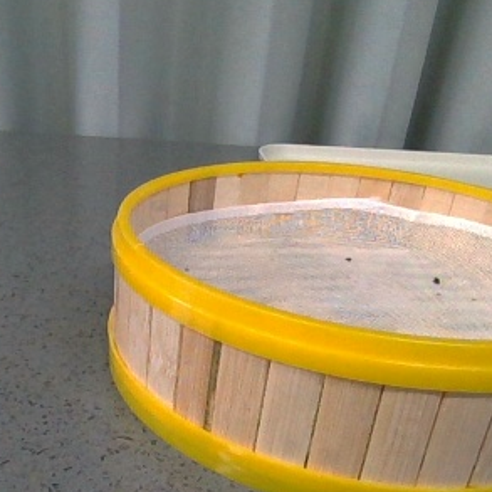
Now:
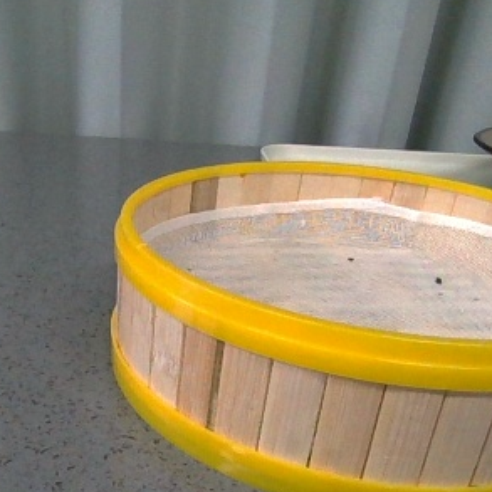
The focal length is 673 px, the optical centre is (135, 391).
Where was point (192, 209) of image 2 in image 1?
[189, 208]
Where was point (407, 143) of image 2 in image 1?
[405, 143]
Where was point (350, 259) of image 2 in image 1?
[348, 259]
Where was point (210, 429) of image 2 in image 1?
[207, 429]
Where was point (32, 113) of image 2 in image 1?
[30, 112]
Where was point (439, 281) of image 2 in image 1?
[437, 281]
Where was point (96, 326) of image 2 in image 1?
[93, 326]
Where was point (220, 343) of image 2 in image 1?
[217, 343]
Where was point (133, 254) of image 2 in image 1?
[130, 254]
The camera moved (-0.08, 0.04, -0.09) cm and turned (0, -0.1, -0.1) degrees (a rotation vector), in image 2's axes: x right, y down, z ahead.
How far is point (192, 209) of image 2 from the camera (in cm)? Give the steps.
Same point in image 1: (189, 208)
Lens distortion: small
With the camera's turn undone = (189, 208) rotated by (0, 0.1, 0.1) degrees = (191, 208)
Parallax in x = 191 - 192 = -1 px, too small to triangulate
Estimated depth: about 35.4 cm
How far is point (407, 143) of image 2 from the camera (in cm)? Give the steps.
Same point in image 1: (405, 143)
Lens distortion: small
With the camera's turn undone = (405, 143) rotated by (0, 0.1, 0.1) degrees = (407, 143)
Parallax in x = 407 - 407 = 0 px, too small to triangulate
Estimated depth: about 74.2 cm
